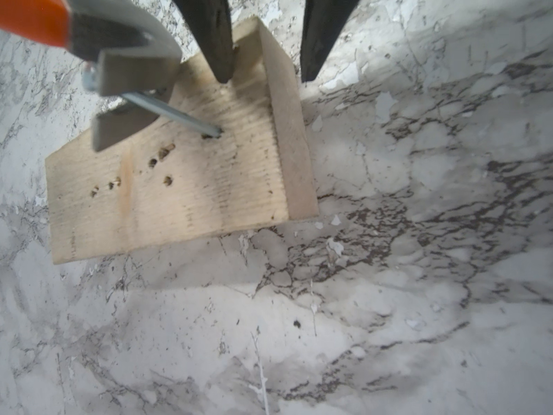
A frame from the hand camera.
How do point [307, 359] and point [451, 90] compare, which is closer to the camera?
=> Point [451, 90].
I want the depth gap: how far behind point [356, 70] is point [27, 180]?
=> About 17.6 cm.
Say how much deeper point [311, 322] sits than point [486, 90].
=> About 3.1 cm.
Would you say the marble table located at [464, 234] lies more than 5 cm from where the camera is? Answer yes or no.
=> Yes.
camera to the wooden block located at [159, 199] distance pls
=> About 11.2 cm.
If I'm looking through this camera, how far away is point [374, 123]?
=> About 10.8 cm.
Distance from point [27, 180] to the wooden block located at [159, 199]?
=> About 31.2 cm.
